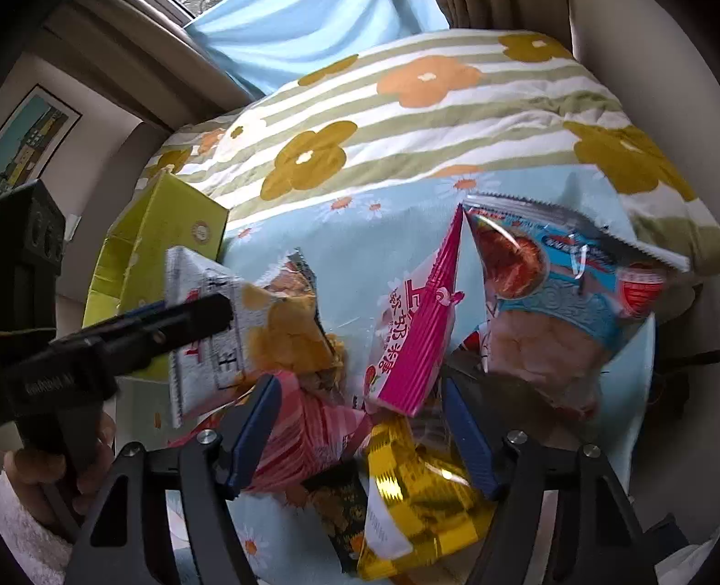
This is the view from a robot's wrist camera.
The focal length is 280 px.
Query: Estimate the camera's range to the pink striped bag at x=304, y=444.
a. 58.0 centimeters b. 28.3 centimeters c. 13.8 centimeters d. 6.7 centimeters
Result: c
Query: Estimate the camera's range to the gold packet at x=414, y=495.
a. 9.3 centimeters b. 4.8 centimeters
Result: a
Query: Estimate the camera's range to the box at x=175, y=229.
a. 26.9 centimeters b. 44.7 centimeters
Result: a
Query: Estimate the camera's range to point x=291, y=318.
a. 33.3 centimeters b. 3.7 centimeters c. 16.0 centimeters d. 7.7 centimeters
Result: c
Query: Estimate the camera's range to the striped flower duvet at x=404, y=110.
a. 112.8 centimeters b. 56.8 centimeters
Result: b
